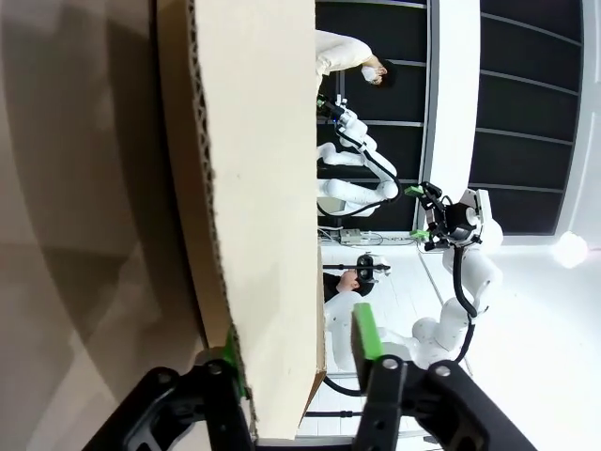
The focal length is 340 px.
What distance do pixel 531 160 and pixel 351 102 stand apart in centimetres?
301.4

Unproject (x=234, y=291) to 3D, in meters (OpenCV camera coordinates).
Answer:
(-0.019, 0.018, 0.097)

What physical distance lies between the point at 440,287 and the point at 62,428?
192.21 inches

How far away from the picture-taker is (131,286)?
158 millimetres

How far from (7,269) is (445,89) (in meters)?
4.823

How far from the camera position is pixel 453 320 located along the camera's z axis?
0.906m

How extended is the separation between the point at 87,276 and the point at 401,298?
4525 millimetres

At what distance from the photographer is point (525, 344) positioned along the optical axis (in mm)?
3251

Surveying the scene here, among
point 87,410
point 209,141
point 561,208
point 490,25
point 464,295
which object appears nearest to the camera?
point 209,141

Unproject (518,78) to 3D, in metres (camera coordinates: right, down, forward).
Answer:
(3.141, -2.182, 3.834)

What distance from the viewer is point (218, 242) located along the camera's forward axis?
0.283ft

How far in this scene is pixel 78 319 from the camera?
0.115m

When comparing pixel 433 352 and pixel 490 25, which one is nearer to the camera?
pixel 433 352

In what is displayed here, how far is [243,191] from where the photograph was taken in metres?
0.098

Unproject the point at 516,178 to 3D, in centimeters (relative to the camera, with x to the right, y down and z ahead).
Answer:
(342.8, -82.9, 459.0)

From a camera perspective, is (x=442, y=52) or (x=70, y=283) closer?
(x=70, y=283)

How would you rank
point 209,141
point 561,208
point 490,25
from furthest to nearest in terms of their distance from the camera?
point 561,208 > point 490,25 > point 209,141

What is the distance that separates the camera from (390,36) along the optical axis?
3979 millimetres

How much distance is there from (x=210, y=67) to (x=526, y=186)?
19.377 feet

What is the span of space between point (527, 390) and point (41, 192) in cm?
401.5

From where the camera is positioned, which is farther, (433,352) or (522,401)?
(522,401)

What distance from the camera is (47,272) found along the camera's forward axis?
98mm

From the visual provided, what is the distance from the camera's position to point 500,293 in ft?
13.243
